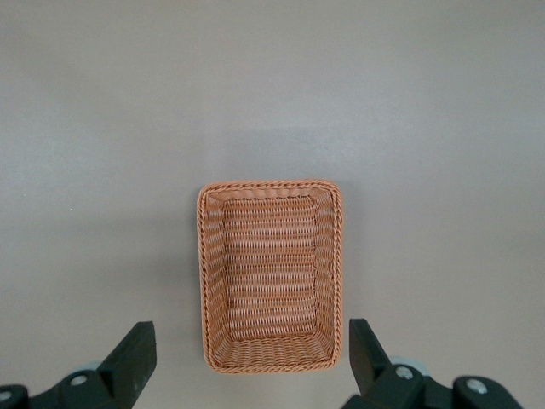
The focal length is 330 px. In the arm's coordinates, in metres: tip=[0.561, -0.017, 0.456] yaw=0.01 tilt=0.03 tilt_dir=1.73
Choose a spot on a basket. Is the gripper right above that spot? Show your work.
Basket: pixel (203, 273)
Going straight down, the gripper lands at: (267, 216)
Gap right in the image ≈ -0.111 m
Gap up in the image ≈ -0.091 m
Image right, in the arm's axes = (cos(yaw), sin(yaw)) = (cos(0.01), sin(0.01)) = (1.000, 0.010)
Image up, in the arm's axes = (-sin(yaw), cos(yaw)) = (-0.010, 1.000)
Move = gap right × image right + gap up × image up = -0.111 × (1.000, 0.010) + (-0.091) × (-0.010, 1.000) = (-0.110, -0.092) m
Target = tip + move = (0.561, -0.017) + (-0.110, -0.092) = (0.451, -0.109) m
Distance to move = √((-0.110)² + (-0.092)²) = 0.143 m
Lined up (within 0.02 m)? 0.143 ≥ 0.02, so no
